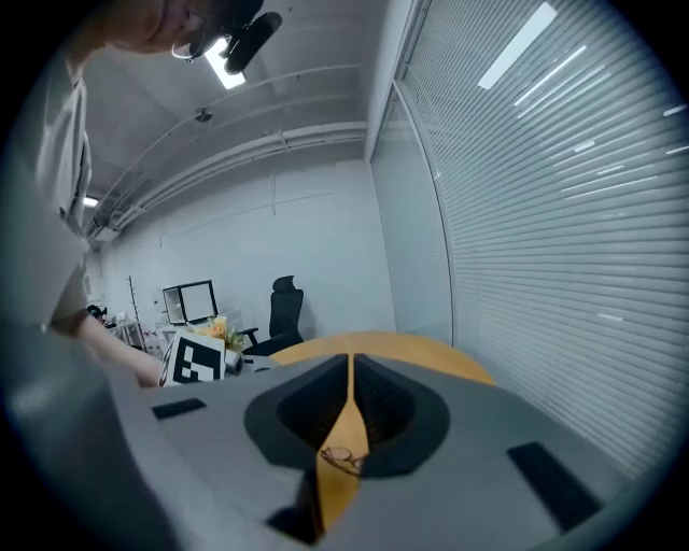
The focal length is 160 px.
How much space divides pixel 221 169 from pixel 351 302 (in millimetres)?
2581

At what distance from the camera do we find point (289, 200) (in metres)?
2.050

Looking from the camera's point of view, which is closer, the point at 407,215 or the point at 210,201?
the point at 407,215

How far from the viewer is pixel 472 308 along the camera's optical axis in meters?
0.621

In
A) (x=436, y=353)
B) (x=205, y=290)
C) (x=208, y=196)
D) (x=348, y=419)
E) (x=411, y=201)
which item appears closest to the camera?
(x=348, y=419)

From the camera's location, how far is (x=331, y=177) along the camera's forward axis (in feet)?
6.719

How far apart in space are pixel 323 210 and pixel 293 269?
0.877 m

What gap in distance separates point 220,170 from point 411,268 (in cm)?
270.0

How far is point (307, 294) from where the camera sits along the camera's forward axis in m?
2.072

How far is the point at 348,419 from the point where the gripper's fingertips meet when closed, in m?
0.442

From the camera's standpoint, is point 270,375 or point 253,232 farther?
point 253,232

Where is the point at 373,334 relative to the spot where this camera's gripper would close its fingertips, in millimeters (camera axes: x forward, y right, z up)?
(811, 140, -304)

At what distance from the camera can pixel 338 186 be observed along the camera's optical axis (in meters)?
2.046

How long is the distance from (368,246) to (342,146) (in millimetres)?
1579

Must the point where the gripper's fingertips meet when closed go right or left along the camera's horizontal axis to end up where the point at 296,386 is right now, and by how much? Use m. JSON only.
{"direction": "left", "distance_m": 0.019}

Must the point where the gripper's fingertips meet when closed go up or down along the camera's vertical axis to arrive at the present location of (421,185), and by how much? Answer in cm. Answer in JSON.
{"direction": "up", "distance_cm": 57.8}

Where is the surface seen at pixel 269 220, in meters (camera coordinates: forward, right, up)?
(2.048, -1.113, 0.740)

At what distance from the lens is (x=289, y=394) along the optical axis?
6.1 centimetres

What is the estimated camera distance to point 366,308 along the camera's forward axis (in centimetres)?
205.7

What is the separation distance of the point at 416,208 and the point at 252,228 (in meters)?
2.107

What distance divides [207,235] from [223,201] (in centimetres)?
58.0

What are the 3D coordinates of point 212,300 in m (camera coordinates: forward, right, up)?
(1.591, -1.649, -0.326)

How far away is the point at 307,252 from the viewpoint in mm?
2058

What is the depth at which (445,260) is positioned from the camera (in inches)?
30.46

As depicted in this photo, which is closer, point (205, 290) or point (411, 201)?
point (411, 201)

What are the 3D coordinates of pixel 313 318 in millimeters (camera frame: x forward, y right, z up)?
(2088, -485, -591)

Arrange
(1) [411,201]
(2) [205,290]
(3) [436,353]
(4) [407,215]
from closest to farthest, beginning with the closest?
(3) [436,353] → (1) [411,201] → (4) [407,215] → (2) [205,290]
